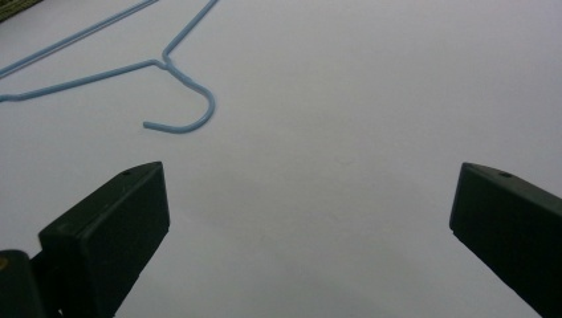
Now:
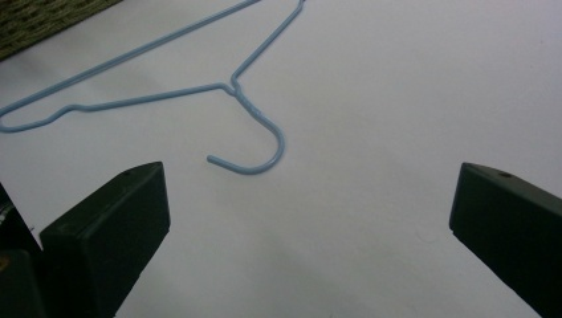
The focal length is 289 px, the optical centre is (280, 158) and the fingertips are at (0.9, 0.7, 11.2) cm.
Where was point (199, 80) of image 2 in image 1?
[132, 60]
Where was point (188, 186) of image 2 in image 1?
[126, 151]
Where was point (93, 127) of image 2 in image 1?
[28, 114]
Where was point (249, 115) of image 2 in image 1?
[181, 84]
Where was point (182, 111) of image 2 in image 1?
[117, 89]
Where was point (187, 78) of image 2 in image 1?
[120, 60]
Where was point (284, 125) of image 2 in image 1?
[214, 87]
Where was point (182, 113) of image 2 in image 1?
[117, 90]
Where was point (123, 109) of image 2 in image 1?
[58, 93]
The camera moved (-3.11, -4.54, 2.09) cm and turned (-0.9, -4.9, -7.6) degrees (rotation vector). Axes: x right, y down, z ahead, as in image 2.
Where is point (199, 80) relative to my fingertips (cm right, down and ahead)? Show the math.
Match in image 1: (132, 60)
Lens distortion: small
With the camera's turn undone = (132, 60) rotated by (0.9, 4.9, 7.6) degrees = (175, 42)
Disparity in y = 42 - 80 = -38 px
Pixels from centre = 42 - 158 = -116 px
Depth = (focal length · move down - pixels from centre · move ahead) / disparity = (289 · (-4.54) - (-116) · 2.09) / (-38) = (-1312.06 - (-242.44)) / (-38) = -1069.62 / (-38) = 28.1 cm
Right of the camera = (x - centre x) · depth / focal length = (199 - 280) · 28.1 / 289 = -7.9 cm
Down from the camera = (y - centre y) · depth / focal length = (80 - 158) · 28.1 / 289 = -7.6 cm
From the fingertips = (right, down, depth) - fingertips = (-7.9, -7.6, 28.1) - (0.9, 0.7, 11.2) = (-8.8, -8.3, 16.9) cm
Would closing now pinch that exact spot? no
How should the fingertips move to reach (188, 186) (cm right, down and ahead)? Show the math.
Match in image 1: (126, 151)
Lens distortion: small
With the camera's turn undone = (126, 151) rotated by (0.9, 4.9, 7.6) degrees = (159, 129)
Disparity in y = 129 - 186 = -57 px
Pixels from centre = 129 - 158 = -29 px
Depth = (focal length · move down - pixels from centre · move ahead) / disparity = (289 · (-4.54) - (-29) · 2.09) / (-57) = (-1312.06 - (-60.61)) / (-57) = -1251.45 / (-57) = 22.0 cm
Right of the camera = (x - centre x) · depth / focal length = (188 - 280) · 22.0 / 289 = -7.0 cm
Down from the camera = (y - centre y) · depth / focal length = (186 - 158) · 22.0 / 289 = 2.1 cm
From the fingertips = (right, down, depth) - fingertips = (-7.0, 2.1, 22.0) - (0.9, 0.7, 11.2) = (-7.9, 1.4, 10.8) cm
Would closing now pinch that exact spot? no
